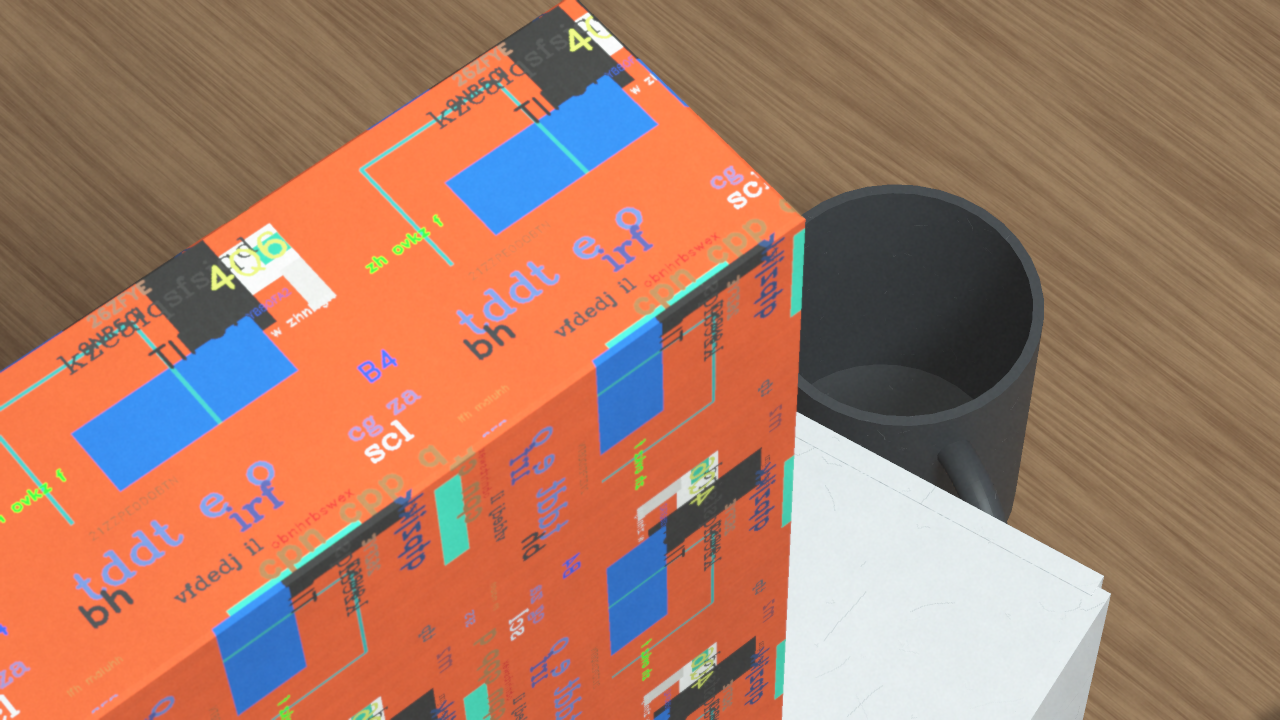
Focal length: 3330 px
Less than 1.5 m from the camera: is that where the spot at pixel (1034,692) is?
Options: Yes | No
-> Yes
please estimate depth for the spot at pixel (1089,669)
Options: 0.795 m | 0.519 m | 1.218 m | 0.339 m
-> 0.795 m
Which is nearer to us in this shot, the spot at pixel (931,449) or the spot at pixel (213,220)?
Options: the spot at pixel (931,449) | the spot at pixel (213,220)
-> the spot at pixel (931,449)
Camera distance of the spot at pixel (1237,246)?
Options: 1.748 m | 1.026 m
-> 1.026 m
